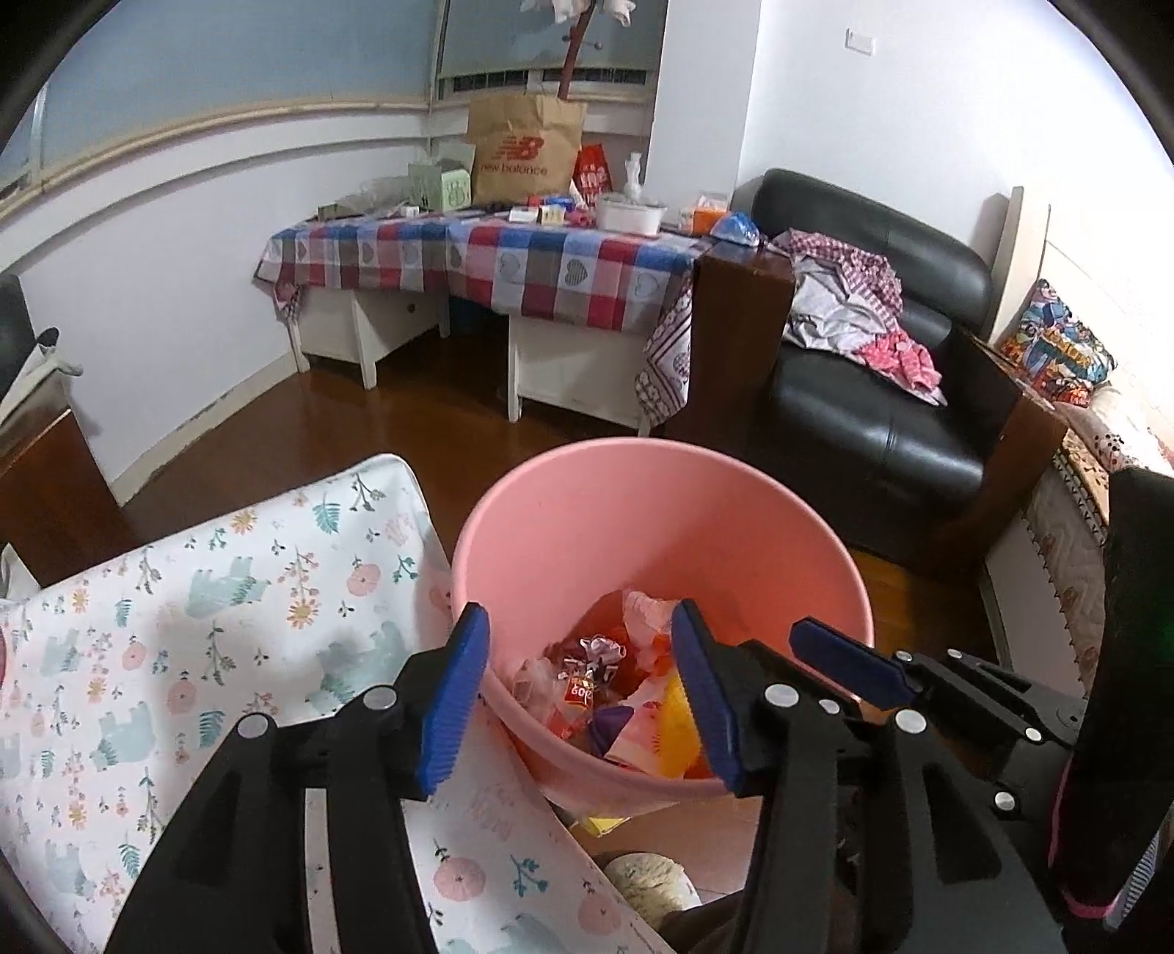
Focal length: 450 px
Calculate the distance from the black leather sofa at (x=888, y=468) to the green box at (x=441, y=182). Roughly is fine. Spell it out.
one hundred thirty-four centimetres
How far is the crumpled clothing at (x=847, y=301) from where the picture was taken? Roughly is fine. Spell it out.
ninety centimetres
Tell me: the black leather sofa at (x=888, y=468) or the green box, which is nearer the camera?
the black leather sofa
